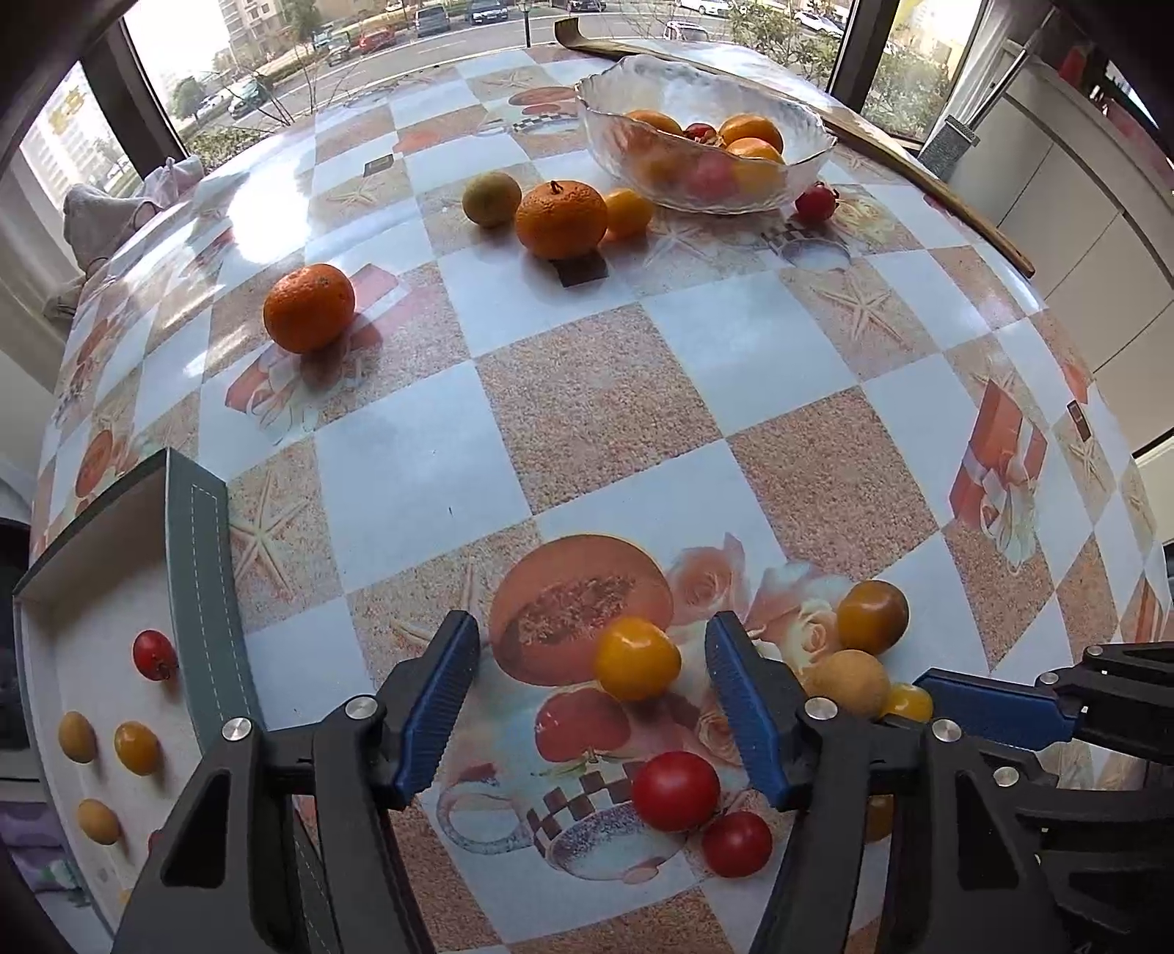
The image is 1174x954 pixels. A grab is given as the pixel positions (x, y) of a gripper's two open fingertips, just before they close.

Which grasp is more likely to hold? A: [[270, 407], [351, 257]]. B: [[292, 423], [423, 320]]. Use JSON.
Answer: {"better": "A", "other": "misses"}

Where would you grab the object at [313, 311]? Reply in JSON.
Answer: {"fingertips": [[266, 372], [378, 277]]}

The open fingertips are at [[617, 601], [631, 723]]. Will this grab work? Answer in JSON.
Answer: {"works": true}

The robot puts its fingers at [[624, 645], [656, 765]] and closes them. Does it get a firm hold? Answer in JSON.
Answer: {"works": false, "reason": "finger_hits_object"}

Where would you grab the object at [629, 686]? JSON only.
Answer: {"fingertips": [[602, 732], [667, 590]]}

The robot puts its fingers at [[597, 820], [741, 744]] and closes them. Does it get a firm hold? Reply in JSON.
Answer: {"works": true}

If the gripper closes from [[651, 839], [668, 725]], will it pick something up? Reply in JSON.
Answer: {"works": true}

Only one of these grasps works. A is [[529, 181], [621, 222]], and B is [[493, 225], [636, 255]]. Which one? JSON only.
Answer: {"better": "B", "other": "slips"}

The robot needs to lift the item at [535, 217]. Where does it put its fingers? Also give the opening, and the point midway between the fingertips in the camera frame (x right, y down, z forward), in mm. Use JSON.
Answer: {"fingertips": [[511, 225], [620, 247]], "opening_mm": 49, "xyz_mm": [-12, -110, 162]}

